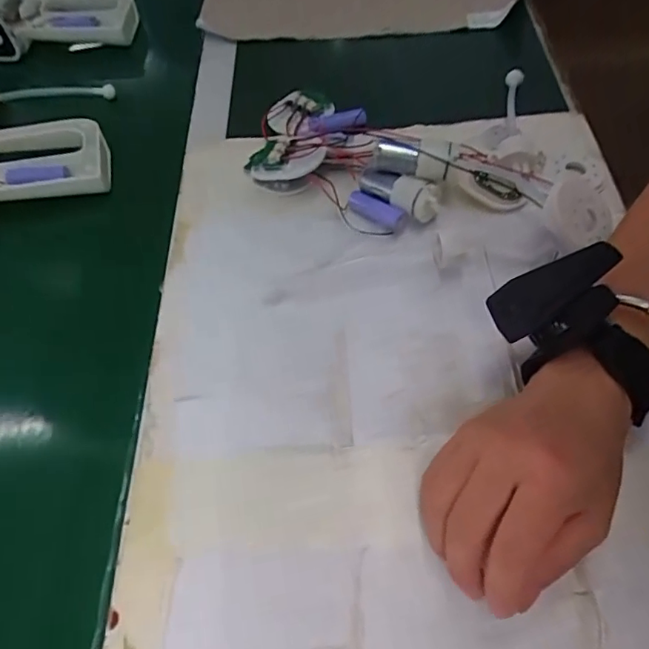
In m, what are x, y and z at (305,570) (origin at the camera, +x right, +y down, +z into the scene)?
(-0.010, 0.130, 0.285)

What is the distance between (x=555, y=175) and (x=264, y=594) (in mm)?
356

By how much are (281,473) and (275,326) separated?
99 millimetres

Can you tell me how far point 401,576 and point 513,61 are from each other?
20.00 inches

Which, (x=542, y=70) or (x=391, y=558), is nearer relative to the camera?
(x=391, y=558)

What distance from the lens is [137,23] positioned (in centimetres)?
60.7

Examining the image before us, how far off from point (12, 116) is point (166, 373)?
382mm

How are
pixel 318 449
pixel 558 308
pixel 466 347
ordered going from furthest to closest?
pixel 466 347 > pixel 318 449 > pixel 558 308

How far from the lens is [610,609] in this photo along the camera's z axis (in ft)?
0.863

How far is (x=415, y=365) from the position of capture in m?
0.346

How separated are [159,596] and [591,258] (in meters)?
0.288

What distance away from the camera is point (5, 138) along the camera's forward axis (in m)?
0.493

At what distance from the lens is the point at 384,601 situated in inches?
10.84

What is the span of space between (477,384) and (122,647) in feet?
0.787

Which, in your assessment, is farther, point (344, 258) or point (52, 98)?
point (52, 98)

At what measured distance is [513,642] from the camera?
0.854ft

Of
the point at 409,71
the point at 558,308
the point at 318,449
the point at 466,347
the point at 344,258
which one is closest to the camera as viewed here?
the point at 558,308

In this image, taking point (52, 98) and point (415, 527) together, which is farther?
point (52, 98)

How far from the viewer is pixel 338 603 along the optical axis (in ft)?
0.904

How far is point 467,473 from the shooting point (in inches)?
10.01

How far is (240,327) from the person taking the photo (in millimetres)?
361

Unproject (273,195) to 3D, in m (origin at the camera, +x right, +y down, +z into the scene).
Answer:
(-0.041, -0.103, 0.432)

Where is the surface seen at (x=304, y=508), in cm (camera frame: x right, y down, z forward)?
(-1.1, 10.3, 30.0)
